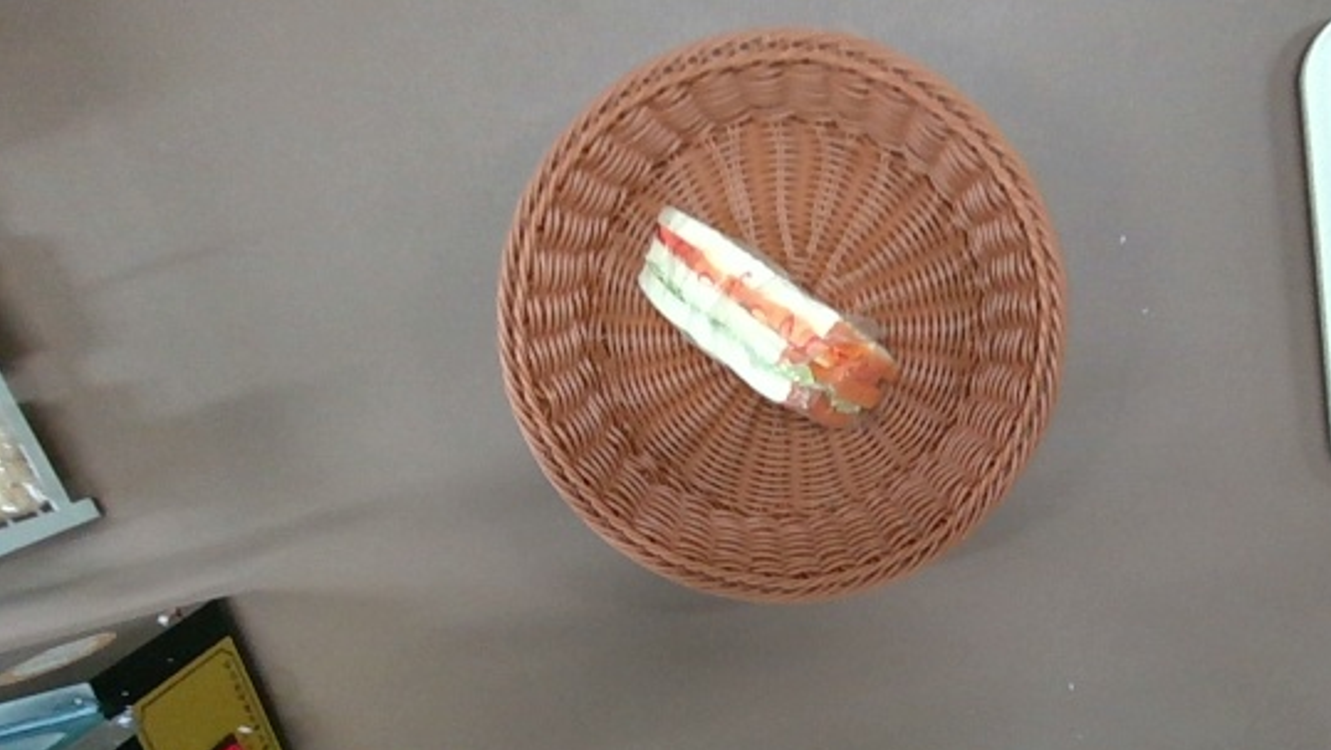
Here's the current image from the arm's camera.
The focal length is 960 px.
> If I'm looking through this camera, how far away is the woven wicker basket?
about 51.2 centimeters
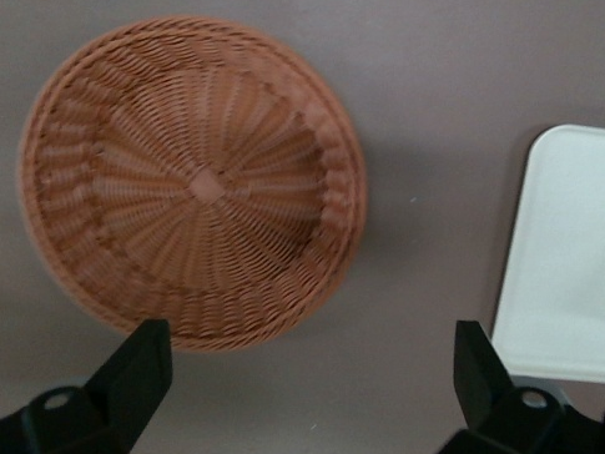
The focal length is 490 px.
> If I'm looking through this camera, how far away is the woven wicker basket?
about 45.1 centimeters
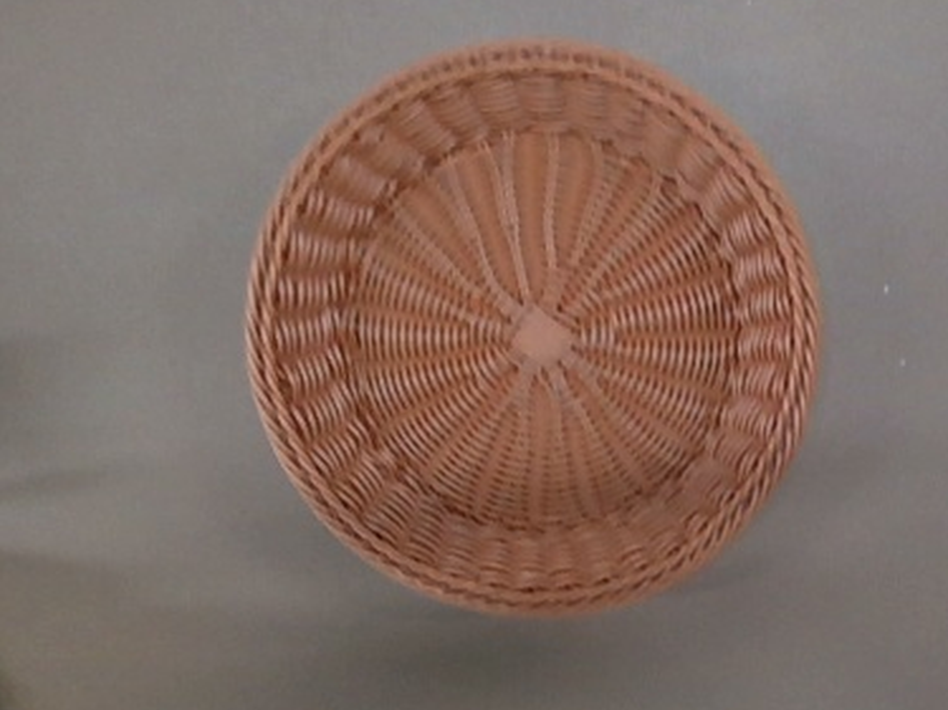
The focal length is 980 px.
> If I'm looking through this camera, how far away is the woven wicker basket?
about 54.1 centimeters
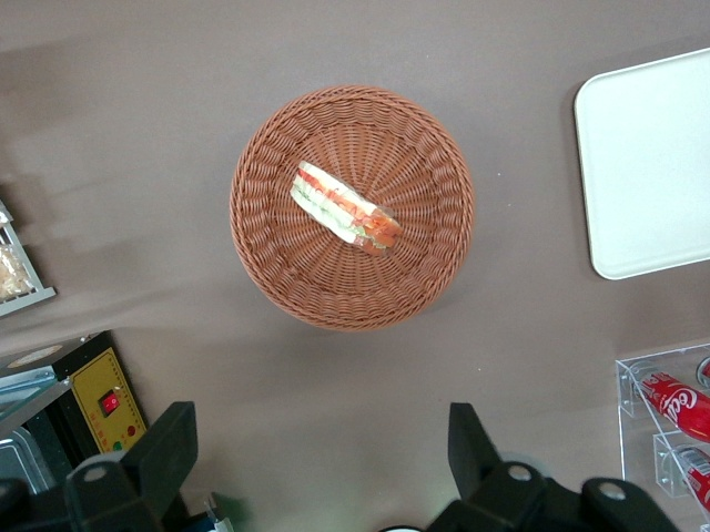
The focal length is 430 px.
> If I'm looking through this camera, how far away is the woven wicker basket?
about 53.7 centimeters
